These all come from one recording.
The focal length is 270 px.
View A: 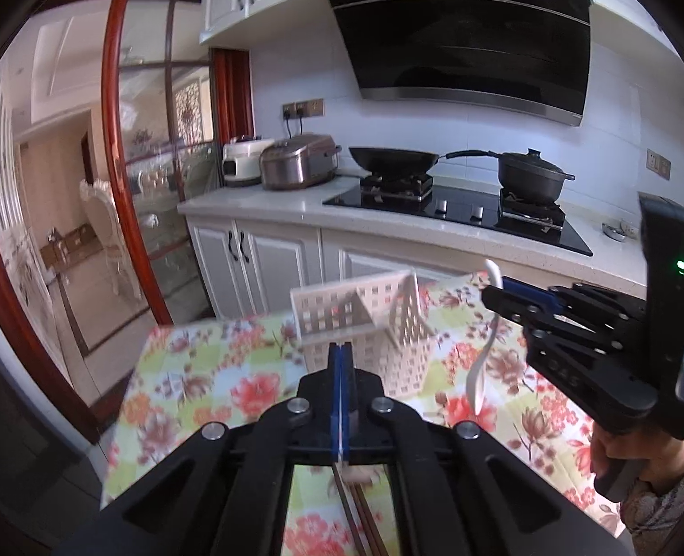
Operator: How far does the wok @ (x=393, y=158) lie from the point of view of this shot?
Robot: 753mm.
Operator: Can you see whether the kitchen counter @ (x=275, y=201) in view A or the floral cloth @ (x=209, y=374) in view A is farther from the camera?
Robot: The kitchen counter.
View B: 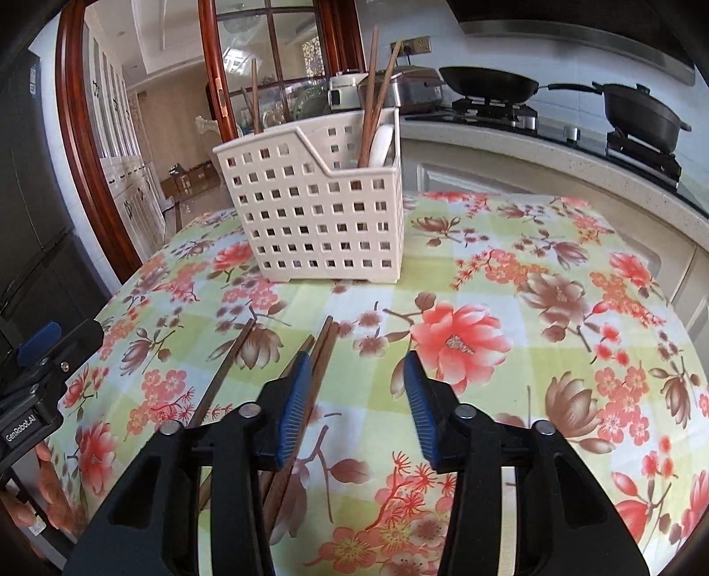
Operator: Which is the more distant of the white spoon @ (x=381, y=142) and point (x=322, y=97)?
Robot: Point (x=322, y=97).
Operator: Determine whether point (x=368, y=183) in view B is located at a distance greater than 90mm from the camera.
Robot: Yes.
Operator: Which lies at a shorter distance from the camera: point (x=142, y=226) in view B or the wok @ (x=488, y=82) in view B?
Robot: The wok @ (x=488, y=82) in view B.
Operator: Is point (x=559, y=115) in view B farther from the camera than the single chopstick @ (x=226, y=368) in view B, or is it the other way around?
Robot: Point (x=559, y=115) in view B.
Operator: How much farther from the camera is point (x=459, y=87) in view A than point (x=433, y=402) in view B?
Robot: 675mm.
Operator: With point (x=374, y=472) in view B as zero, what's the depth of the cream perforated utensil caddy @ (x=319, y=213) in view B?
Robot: 87mm.
